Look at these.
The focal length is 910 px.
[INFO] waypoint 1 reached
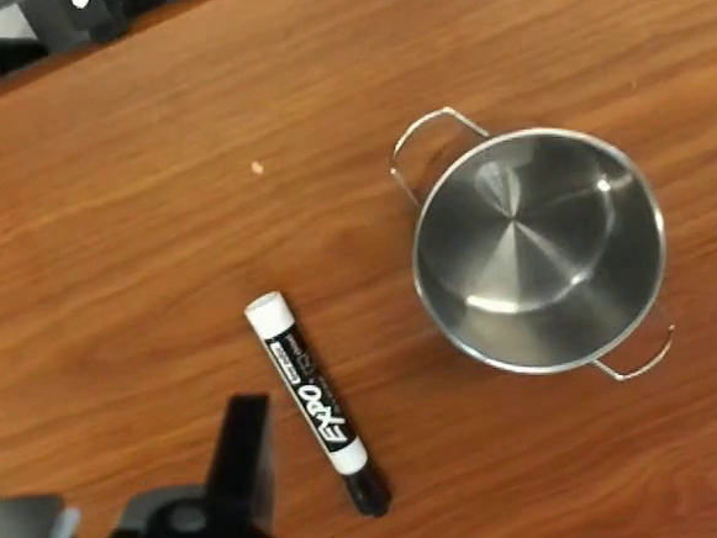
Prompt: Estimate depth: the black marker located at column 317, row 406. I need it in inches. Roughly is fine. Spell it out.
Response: sixteen inches

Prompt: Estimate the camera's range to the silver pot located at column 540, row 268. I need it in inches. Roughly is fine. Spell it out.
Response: sixteen inches

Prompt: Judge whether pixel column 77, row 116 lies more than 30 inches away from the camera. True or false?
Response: false

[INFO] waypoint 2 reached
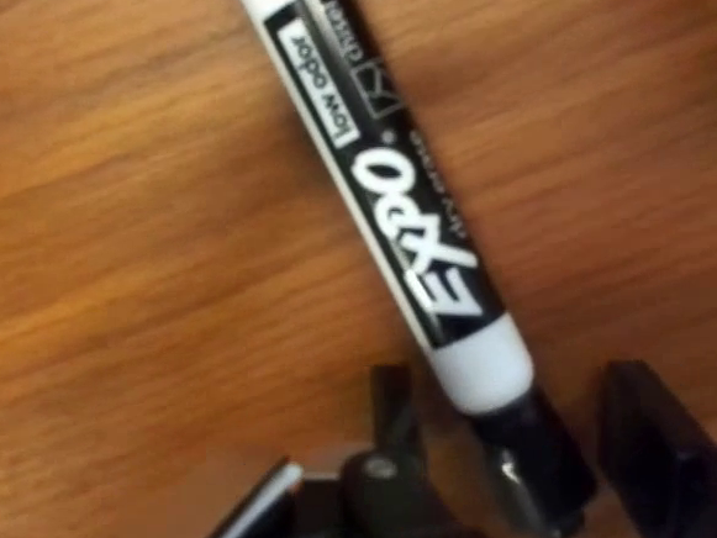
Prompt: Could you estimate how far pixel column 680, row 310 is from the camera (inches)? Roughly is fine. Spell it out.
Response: seven inches

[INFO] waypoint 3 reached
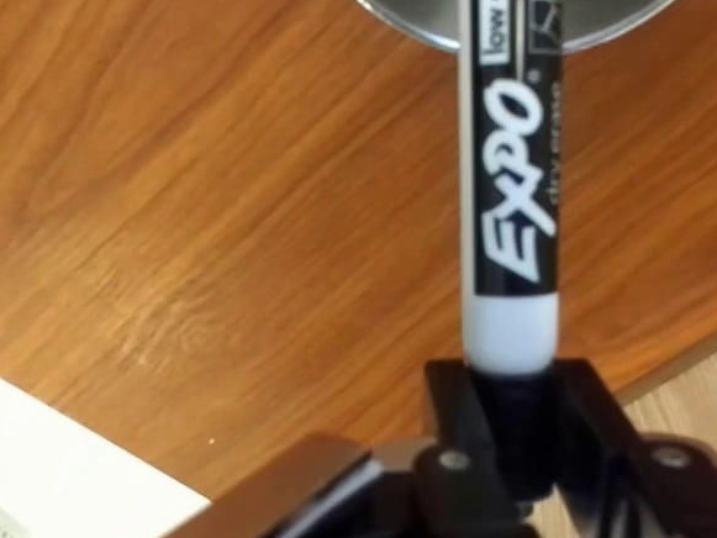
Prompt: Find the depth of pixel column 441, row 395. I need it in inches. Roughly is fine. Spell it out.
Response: six inches

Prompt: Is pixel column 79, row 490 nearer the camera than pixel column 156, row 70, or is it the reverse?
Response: pixel column 156, row 70

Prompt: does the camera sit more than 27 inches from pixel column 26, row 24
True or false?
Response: false

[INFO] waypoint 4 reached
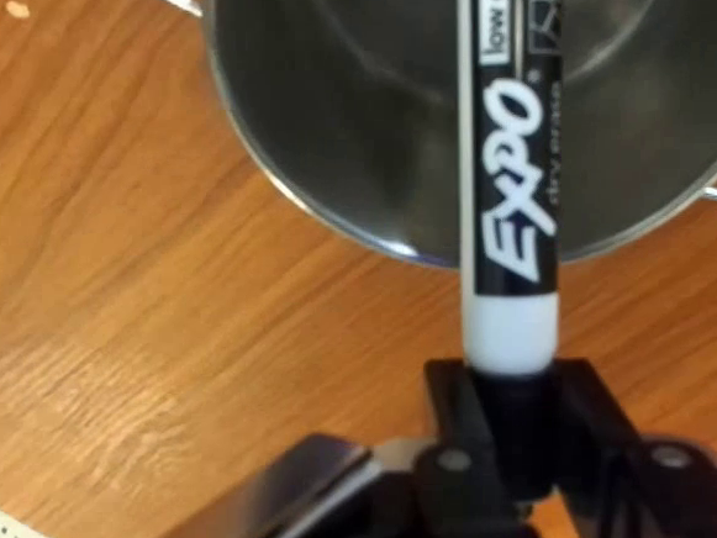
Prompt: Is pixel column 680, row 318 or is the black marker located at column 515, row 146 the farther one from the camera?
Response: pixel column 680, row 318

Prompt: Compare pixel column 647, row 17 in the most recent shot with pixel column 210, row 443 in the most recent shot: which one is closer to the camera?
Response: pixel column 647, row 17 in the most recent shot

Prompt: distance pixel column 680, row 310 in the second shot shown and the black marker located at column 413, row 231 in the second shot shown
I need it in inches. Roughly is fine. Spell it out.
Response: two inches

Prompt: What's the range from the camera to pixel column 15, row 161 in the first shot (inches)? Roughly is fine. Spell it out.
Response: sixteen inches

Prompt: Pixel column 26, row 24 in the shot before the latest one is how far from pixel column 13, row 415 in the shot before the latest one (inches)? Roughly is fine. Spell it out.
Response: fifty inches

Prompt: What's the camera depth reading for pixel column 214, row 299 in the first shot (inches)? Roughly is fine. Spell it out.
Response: seventeen inches

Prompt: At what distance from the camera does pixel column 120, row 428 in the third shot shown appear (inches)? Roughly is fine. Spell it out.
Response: fifteen inches

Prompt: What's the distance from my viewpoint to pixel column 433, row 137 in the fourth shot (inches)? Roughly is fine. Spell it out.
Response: nine inches

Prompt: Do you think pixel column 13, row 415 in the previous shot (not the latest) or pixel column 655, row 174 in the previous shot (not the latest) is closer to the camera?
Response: pixel column 655, row 174 in the previous shot (not the latest)

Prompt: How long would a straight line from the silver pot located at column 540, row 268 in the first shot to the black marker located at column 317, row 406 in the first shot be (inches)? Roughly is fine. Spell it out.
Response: five inches

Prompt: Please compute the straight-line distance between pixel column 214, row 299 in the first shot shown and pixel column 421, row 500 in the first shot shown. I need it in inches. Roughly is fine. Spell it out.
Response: six inches

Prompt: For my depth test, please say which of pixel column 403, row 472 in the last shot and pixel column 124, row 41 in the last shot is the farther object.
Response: pixel column 124, row 41 in the last shot

